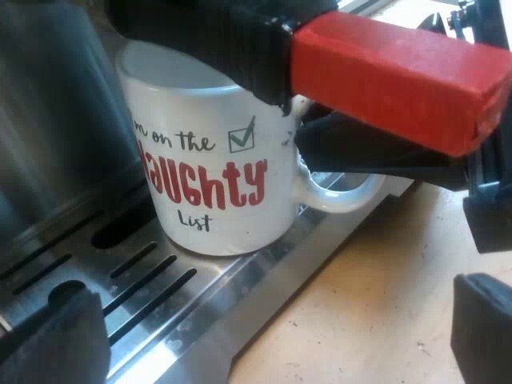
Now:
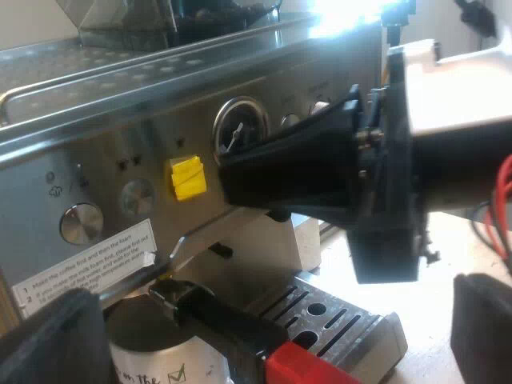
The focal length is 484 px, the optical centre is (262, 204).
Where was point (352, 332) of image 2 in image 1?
hidden
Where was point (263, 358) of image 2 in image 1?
[287, 28]
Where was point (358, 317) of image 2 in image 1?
hidden
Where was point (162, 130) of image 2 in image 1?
out of view
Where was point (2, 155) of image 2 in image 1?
out of view
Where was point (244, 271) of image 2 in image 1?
hidden
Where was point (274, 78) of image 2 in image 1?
out of view
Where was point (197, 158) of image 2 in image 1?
out of view
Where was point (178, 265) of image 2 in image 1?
out of view
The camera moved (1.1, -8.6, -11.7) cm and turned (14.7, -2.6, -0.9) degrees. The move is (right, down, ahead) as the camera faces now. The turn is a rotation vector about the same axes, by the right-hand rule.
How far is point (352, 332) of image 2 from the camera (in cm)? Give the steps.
Match in image 1: hidden, so can't triangulate
Depth ≈ 43.5 cm
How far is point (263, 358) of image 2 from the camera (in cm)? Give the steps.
Match in image 1: (287, 28)
Lens distortion: small
Without the rotation = (287, 28) rotated by (-14.7, 2.6, 0.9) degrees = (309, 159)
Parallax in y = 159 - 358 = -199 px
Pixels from centre = 159 - 204 = -45 px
Depth = (focal length × move down - pixels from centre × move ahead) / parallax = (484 × (-8.6) - (-45) × (-11.7)) / (-199) = (-4162.4 - 526.5) / (-199) = -4688.9 / (-199) = 23.6 cm
